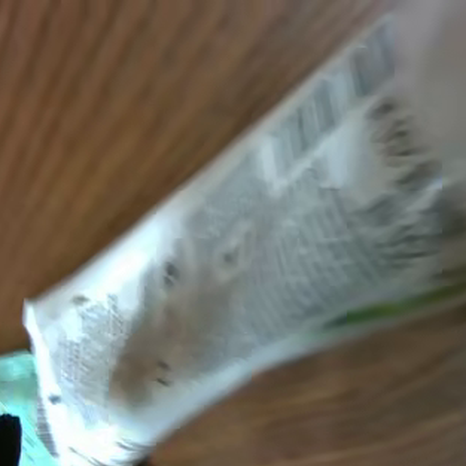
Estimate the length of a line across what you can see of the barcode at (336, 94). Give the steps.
Real span ≈ 3.5 cm
Edge pixels: (273, 154), (391, 44)
Span in the image = √((391 - 273)² + (154 - 44)²) = 161 px
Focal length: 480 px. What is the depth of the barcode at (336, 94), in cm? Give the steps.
Distance = focal length × real span / span in the image = 480 × 3.5 / 161 = 10.4 cm
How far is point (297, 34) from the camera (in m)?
0.110
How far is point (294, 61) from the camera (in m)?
0.113
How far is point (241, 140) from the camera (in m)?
0.126
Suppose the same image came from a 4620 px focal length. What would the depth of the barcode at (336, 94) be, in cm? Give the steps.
Distance = focal length × real span / span in the image = 4620 × 3.5 / 161 = 100.4 cm
